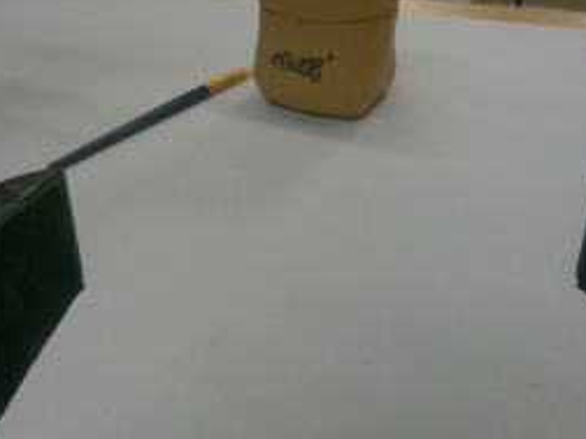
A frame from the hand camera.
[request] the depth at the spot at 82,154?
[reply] 28.2 cm from the camera.
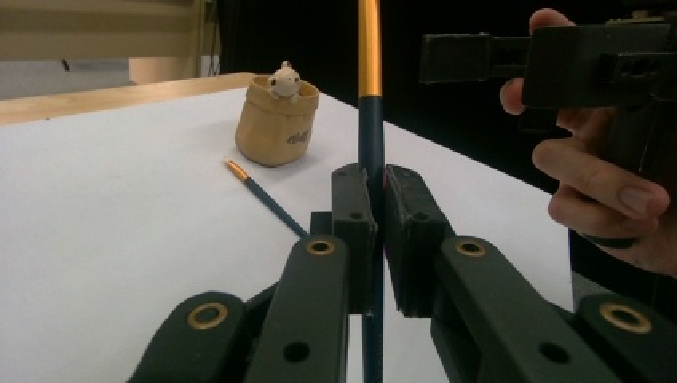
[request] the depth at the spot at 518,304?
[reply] 5.7 cm from the camera.
